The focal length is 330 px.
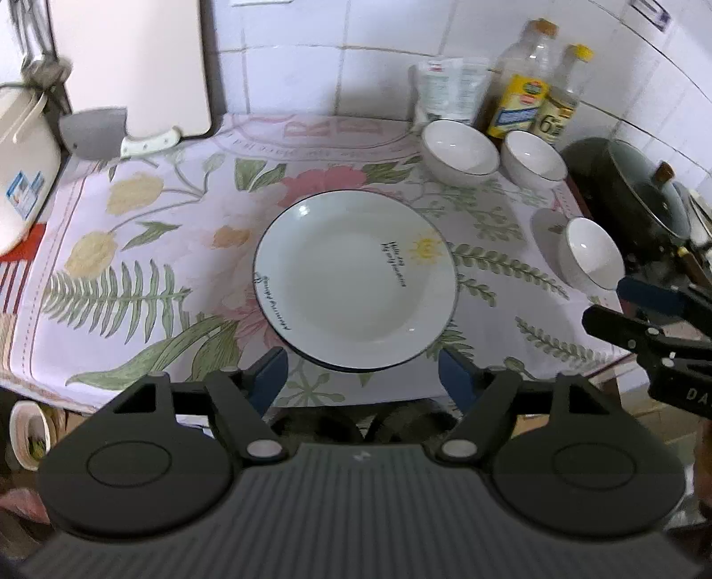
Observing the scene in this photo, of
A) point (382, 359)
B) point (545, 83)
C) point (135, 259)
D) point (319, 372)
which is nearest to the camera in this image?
point (382, 359)

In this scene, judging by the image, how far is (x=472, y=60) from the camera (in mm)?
420

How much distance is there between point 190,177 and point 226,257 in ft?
0.515

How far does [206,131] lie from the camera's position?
45.3 centimetres

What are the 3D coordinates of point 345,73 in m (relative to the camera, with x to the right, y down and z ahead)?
(-0.021, -0.318, 0.459)

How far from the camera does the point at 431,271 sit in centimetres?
35.1

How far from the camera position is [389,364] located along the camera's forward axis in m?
0.279

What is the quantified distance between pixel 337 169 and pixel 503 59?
0.337m

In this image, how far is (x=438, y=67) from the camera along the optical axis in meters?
0.425

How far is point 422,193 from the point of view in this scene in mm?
456

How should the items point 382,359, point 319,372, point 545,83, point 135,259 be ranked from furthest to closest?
point 545,83
point 135,259
point 319,372
point 382,359

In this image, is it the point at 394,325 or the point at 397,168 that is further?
the point at 397,168

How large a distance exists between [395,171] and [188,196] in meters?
0.297

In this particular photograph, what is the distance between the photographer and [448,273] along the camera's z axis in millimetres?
338

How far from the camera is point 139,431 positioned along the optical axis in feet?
0.185

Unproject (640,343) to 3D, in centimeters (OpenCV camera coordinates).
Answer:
(14.7, 3.6, 12.4)

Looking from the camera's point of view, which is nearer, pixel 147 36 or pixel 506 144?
pixel 147 36

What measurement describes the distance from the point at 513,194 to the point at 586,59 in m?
0.287

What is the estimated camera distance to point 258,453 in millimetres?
57

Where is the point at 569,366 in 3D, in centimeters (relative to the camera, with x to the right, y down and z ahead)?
(26.9, 11.9, 35.2)

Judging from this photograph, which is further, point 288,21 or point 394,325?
point 288,21

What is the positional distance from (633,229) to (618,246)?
59mm

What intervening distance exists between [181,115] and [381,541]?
0.554 metres
